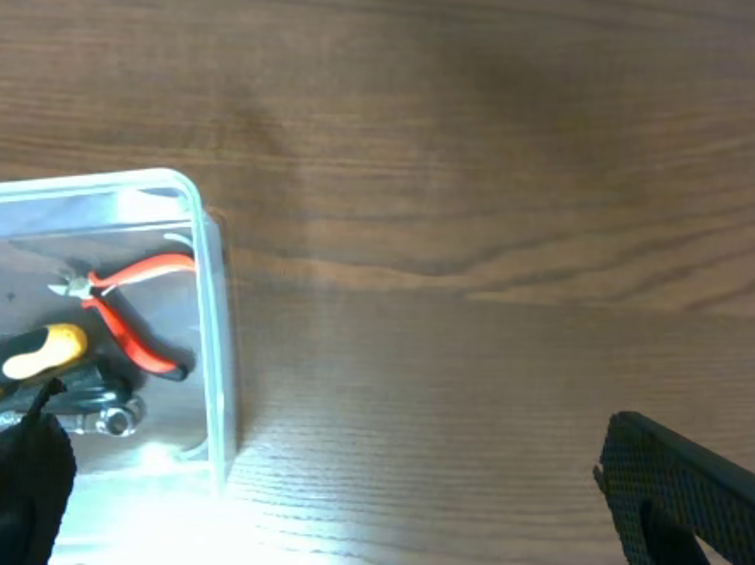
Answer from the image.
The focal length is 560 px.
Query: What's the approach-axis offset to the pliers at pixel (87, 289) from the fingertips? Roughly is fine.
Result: 25 centimeters.
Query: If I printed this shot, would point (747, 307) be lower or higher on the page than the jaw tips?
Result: Higher.
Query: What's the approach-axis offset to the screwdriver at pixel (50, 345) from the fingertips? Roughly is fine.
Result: 20 centimeters.
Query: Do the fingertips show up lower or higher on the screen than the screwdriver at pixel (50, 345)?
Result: Lower.
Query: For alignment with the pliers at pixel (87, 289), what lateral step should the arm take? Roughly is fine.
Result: Left by 16 centimeters.
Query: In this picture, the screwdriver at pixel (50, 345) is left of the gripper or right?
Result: Left.
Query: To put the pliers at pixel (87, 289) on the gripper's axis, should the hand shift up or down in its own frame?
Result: Down.
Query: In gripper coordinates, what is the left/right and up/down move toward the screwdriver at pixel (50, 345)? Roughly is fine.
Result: Left by 17 centimeters and down by 11 centimeters.
